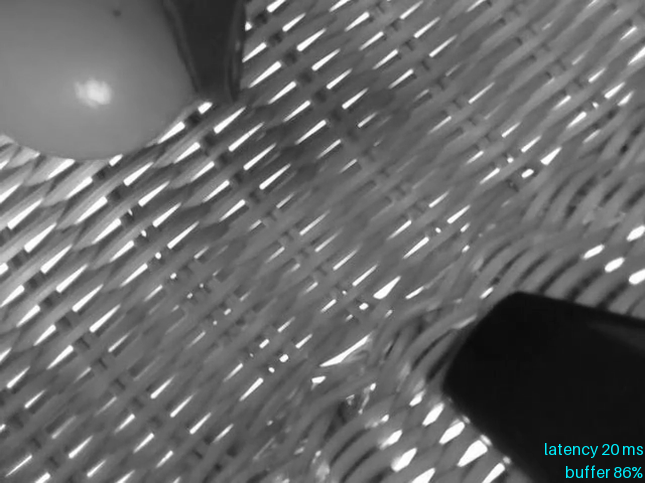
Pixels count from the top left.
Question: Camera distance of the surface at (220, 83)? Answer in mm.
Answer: 106 mm

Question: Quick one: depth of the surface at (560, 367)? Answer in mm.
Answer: 87 mm

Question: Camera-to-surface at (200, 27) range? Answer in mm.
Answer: 88 mm

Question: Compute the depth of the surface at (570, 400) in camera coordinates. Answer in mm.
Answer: 83 mm

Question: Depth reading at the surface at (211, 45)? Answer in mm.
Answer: 93 mm

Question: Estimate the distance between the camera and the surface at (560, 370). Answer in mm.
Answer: 87 mm

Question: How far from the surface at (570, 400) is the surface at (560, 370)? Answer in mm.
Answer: 5 mm

